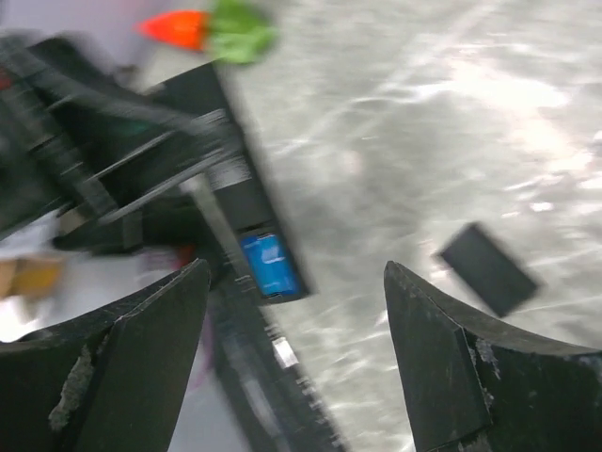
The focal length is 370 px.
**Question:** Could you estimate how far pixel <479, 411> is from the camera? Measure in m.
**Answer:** About 0.066 meters

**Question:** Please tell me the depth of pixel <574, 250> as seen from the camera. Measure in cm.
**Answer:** About 23.5 centimeters

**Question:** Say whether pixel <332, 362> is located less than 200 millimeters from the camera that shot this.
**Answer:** No

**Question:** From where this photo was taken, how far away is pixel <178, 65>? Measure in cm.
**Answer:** About 50.4 centimeters

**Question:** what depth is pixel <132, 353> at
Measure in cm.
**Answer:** About 8.8 centimeters

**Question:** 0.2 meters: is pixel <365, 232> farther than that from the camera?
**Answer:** Yes

